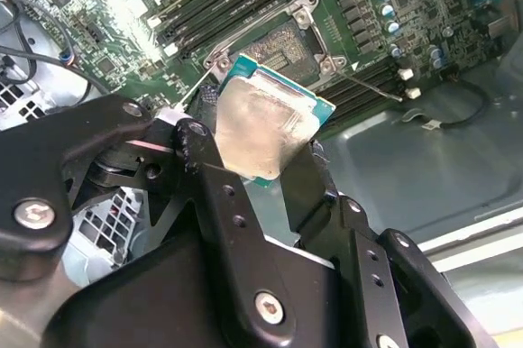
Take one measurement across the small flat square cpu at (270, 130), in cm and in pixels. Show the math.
Physical size ≈ 4.0 cm
Edge pixels: (217, 99), (300, 147)
Apparent size = √((300 − 217)² + (147 − 99)²) = 96 px
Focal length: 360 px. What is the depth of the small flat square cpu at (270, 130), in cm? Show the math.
Depth = focal length × physical size / apparent size = 360 × 4.0 / 96 = 15.0 cm
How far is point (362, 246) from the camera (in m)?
0.095
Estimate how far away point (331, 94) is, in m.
0.310
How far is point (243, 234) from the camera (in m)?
0.076
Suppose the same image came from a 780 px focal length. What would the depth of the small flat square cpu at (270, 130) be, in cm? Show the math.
Depth = focal length × physical size / apparent size = 780 × 4.0 / 96 = 32.5 cm
